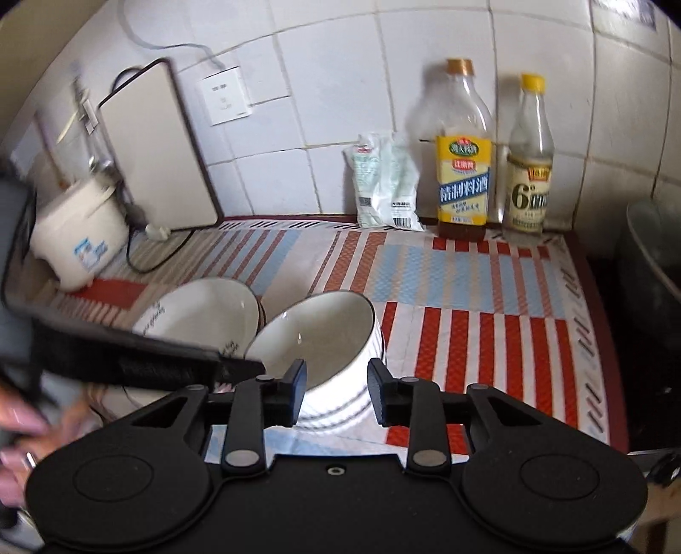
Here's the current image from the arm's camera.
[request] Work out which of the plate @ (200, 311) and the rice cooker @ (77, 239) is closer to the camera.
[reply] The plate.
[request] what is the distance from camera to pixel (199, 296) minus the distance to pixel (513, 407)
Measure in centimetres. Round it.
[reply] About 33 cm.
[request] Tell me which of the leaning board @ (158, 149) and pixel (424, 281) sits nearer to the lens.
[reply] Pixel (424, 281).
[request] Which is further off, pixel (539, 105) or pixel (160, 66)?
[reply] Pixel (160, 66).
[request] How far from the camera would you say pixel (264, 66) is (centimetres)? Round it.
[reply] About 38 cm.
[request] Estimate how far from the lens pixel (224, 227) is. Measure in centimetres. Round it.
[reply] About 61 cm.
